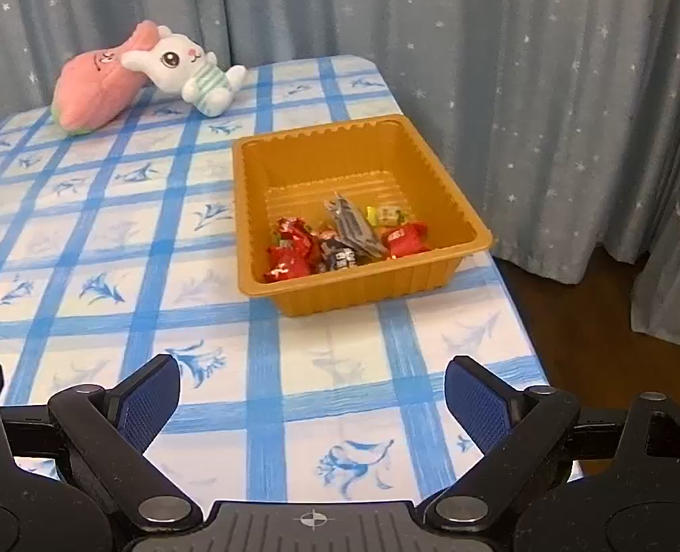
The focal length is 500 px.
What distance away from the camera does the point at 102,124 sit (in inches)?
30.20

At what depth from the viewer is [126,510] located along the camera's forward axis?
0.057 metres

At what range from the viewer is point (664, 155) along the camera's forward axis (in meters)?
1.199

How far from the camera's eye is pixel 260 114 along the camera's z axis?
0.762 metres

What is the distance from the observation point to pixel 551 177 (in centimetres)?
127.1

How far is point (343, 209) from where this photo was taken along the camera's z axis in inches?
20.06

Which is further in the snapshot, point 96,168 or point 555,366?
point 555,366

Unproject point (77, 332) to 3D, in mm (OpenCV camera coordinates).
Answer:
(-254, 59, 448)

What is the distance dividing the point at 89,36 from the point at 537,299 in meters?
1.368

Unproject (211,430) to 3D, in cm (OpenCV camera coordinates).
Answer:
(-9.8, 12.0, 37.1)

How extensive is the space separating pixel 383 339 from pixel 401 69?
31.29 inches

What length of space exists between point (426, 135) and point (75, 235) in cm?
82.5

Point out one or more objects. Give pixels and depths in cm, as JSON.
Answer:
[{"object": "white bunny plush", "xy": [189, 72], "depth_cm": 71.5}, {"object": "pink plush", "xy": [94, 92], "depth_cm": 70.8}, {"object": "orange plastic tray", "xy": [450, 194], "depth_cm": 46.9}]

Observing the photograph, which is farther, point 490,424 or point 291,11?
point 291,11

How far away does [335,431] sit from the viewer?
1.201 feet

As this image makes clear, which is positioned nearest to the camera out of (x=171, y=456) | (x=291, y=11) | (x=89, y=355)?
(x=171, y=456)

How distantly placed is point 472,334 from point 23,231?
56.3 centimetres

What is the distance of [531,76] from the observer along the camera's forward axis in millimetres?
1117
